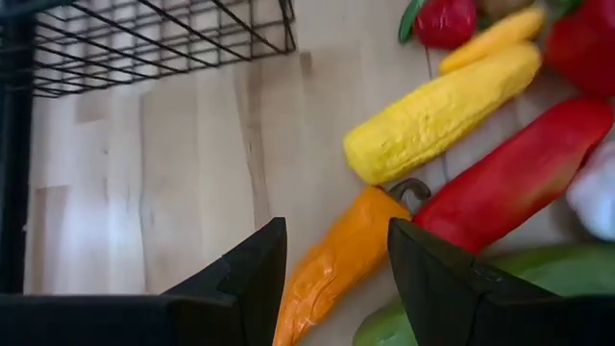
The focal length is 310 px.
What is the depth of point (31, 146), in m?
0.292
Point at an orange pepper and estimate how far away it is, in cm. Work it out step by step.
Position in the image: (331, 269)
Opposite edges: (322, 241), (364, 277)
Size in the image = sqrt((364 - 322)**2 + (277 - 241)**2) = 55 px
Actual size ~ 3.1 cm
Distance = focal length * actual size / size in the image = 310 * 3.1 / 55 = 17.5 cm
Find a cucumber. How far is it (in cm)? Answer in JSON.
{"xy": [553, 270], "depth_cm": 14.3}
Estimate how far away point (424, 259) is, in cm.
7.8
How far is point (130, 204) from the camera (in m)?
0.252
